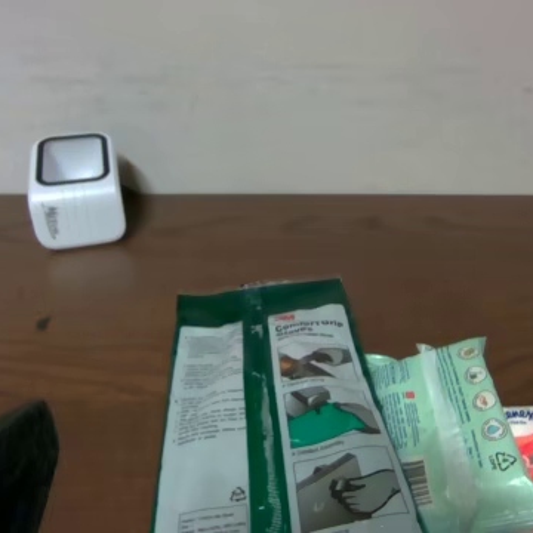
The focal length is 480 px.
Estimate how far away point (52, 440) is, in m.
0.095
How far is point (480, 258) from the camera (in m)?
0.482
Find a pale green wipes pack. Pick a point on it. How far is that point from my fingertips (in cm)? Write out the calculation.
Where the fingertips would meet: at (287, 441), depth ~ 9.5 cm
Pale green wipes pack: at (475, 490), depth ~ 22.7 cm
Forward = object depth - fingertip depth = 22.7 - 9.5 = 13.2 cm
Right of the fingertips ~ 8.9 cm
Down from the fingertips ~ 7.3 cm
Distance = sqrt(forward**2 + right**2 + down**2) = sqrt(13.2**2 + 8.9**2 + 7.3**2) = 17.5 cm
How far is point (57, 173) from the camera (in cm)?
49.1
